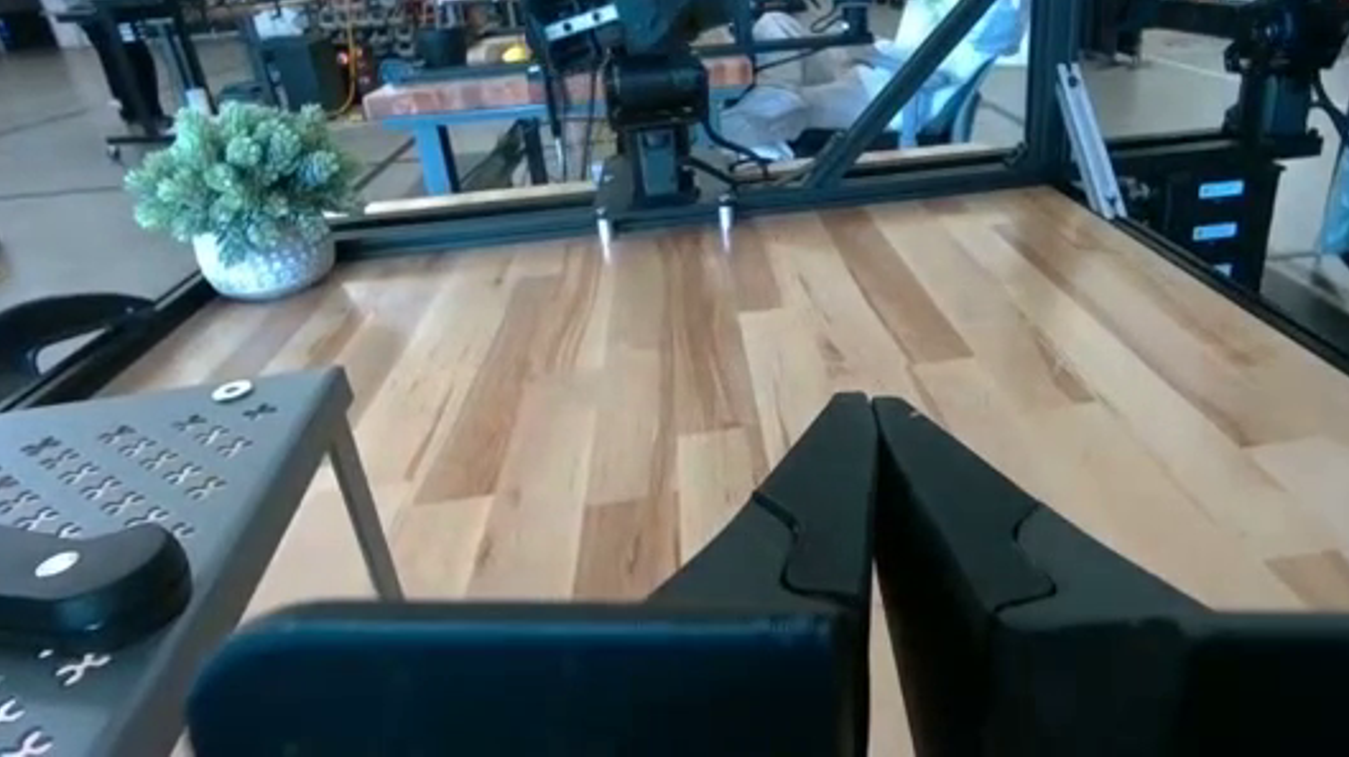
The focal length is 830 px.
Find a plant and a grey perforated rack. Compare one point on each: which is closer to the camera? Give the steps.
Plant: at (248, 179), depth ≈ 59.4 cm
Grey perforated rack: at (192, 462), depth ≈ 18.9 cm
Compare the depths: 18.9 < 59.4
Answer: grey perforated rack
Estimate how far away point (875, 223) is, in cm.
72.5
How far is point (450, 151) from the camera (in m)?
1.86
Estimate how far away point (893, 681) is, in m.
0.29
